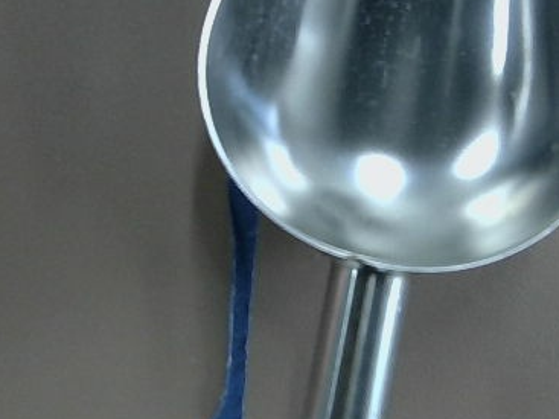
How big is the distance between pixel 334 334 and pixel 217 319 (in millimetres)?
34

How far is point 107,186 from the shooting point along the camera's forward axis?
20.9 cm

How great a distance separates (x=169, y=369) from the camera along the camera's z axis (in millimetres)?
210

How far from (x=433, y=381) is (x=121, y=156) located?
0.11 meters

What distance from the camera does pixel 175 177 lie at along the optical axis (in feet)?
0.68

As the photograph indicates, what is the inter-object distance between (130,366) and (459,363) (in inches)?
3.77

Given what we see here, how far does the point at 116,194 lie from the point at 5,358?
0.06m

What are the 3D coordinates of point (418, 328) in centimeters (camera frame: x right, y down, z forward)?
(4.0, 3.4, 20.5)

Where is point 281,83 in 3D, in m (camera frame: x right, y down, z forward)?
(0.000, -0.035, 0.196)

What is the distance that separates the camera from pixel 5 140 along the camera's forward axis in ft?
0.69

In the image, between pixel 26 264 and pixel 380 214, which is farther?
pixel 26 264

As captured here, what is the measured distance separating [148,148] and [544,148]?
0.368 ft

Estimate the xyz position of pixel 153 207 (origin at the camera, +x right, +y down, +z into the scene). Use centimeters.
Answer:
(-3.7, -0.1, 20.9)

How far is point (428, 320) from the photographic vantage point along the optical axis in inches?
8.07

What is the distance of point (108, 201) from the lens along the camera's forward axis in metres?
0.21

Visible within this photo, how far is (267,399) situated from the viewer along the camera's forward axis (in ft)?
0.68

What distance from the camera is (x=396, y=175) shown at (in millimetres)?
195

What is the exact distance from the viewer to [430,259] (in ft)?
0.59

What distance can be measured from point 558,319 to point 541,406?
0.03m
